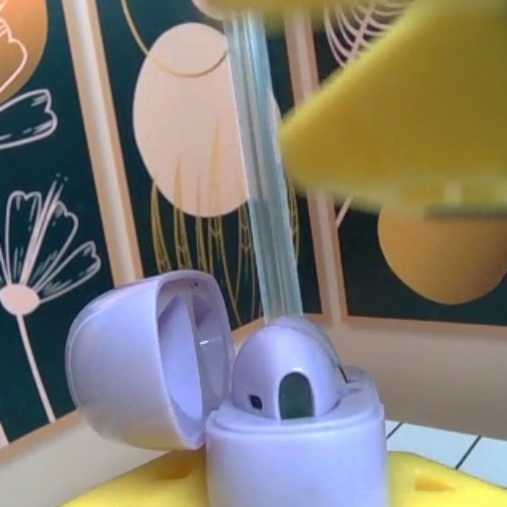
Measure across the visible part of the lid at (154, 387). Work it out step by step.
Physical span ~ 1.9 cm
Edge pixels: (137, 283), (165, 450)
Apparent span = sqrt((165 - 137)**2 + (450 - 283)**2) = 169 px
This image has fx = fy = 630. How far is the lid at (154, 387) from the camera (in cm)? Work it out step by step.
Distance = focal length * physical span / apparent span = 630 * 1.9 / 169 = 7.1 cm
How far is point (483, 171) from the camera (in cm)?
11.7
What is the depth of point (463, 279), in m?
0.789
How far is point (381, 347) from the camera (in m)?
0.878
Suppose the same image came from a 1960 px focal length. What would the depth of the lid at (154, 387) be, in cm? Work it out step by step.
Distance = focal length * physical span / apparent span = 1960 * 1.9 / 169 = 22.0 cm
